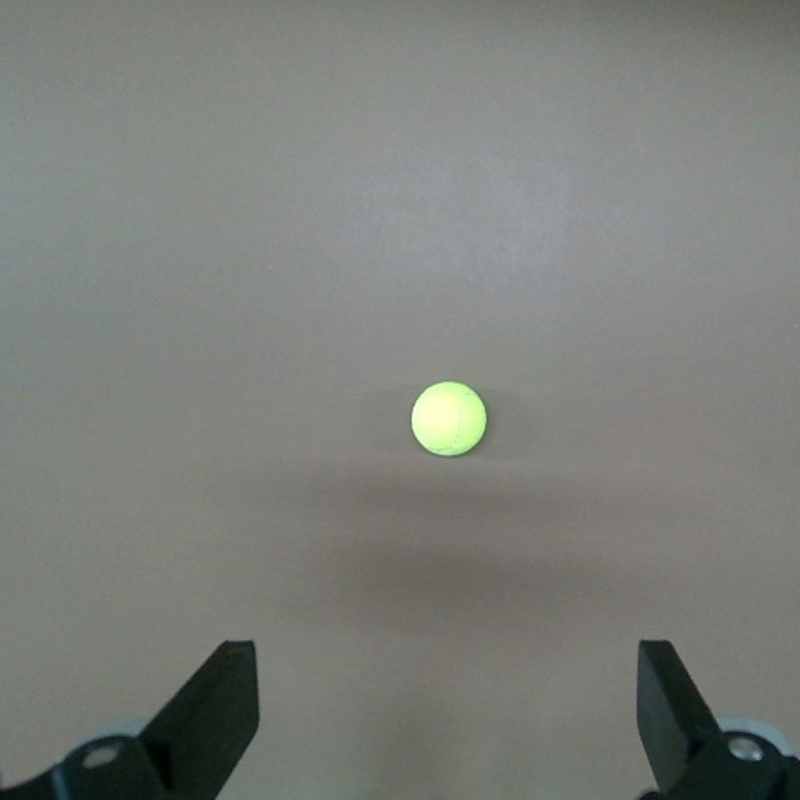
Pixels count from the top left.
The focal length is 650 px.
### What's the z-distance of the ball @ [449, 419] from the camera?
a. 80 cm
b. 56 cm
b. 56 cm

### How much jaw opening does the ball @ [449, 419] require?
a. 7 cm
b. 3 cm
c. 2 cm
a. 7 cm

